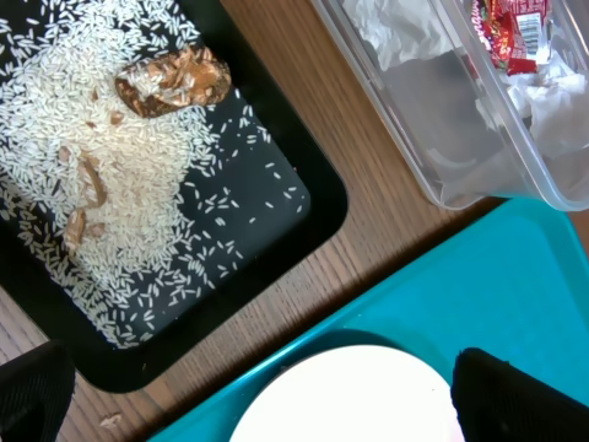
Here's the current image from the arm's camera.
The distance from the fingertips to the teal tray at pixel (558, 284) is 34.0 centimetres.
The left-right offset of the pale plate at pixel (338, 393) with respect to the end effector is 5.3 centimetres to the right.
The remaining forward travel before the fingers are even with the pale plate at pixel (338, 393) is 13.2 centimetres.
